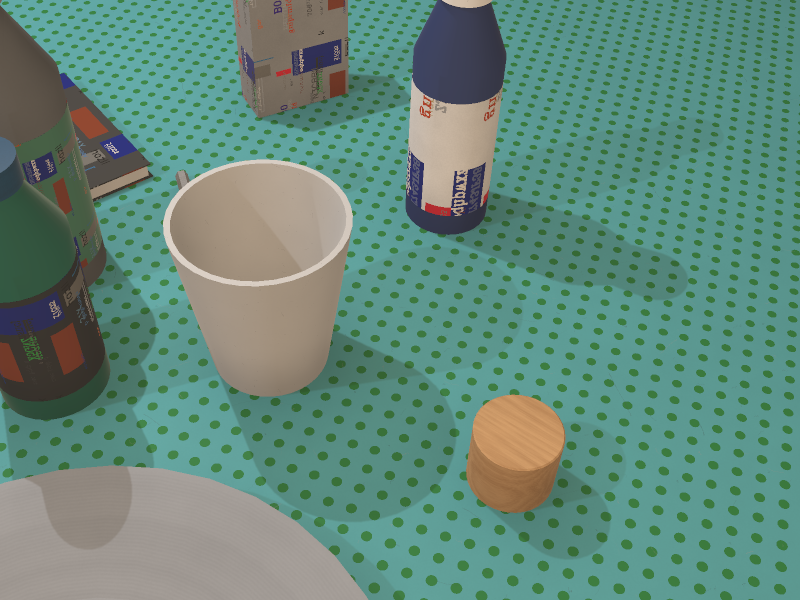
What is the depth value of the spot at (x=439, y=34)? Answer in cm. Digits only.
49.1
Is the cup at (x=262, y=243) at less than 20 centimetres from the camera?
No.
How much distance separates the camera from the cylinder at (x=514, y=453)? Answer in cm. Digits only.
42.7
